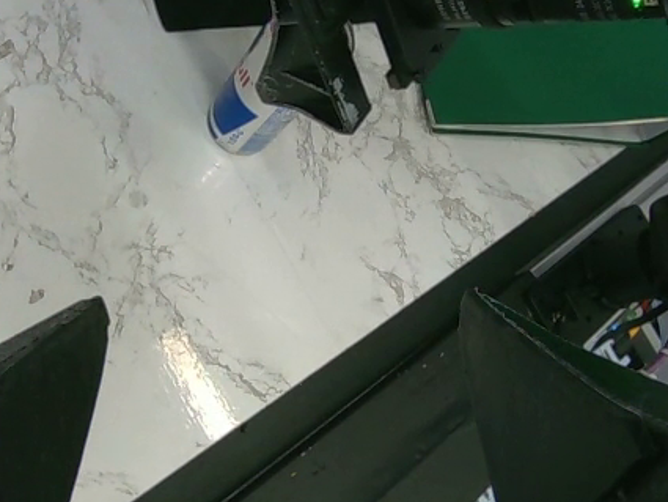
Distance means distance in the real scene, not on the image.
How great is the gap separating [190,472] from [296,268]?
16.1 cm

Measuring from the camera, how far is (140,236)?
411 millimetres

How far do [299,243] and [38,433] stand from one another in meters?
0.37

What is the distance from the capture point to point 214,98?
1.519 feet

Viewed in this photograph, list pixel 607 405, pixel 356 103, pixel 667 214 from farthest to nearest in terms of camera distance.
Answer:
pixel 667 214 → pixel 356 103 → pixel 607 405

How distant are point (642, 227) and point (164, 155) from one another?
463 mm

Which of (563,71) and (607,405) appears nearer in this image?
(607,405)

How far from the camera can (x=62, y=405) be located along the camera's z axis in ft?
0.38

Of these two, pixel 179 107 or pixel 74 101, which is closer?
pixel 74 101

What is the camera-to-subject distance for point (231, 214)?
0.45 meters

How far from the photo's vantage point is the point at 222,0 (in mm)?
467

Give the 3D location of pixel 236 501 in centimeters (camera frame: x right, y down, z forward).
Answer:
(-6.4, 16.3, 40.1)

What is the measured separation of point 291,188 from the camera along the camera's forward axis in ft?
1.57

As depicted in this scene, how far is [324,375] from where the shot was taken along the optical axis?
45.5 cm

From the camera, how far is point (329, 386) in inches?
17.91

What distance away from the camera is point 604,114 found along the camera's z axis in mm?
601

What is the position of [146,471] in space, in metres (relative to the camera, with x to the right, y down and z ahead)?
(-0.117, 0.138, 0.379)

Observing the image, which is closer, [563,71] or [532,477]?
[532,477]

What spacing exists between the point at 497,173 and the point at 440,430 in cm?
24.5

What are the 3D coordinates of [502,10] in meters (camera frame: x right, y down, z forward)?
(0.068, -0.097, 0.251)

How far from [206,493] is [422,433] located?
0.17m

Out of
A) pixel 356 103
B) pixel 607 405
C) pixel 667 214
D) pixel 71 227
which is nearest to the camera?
pixel 607 405

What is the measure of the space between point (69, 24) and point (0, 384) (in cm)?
40.2
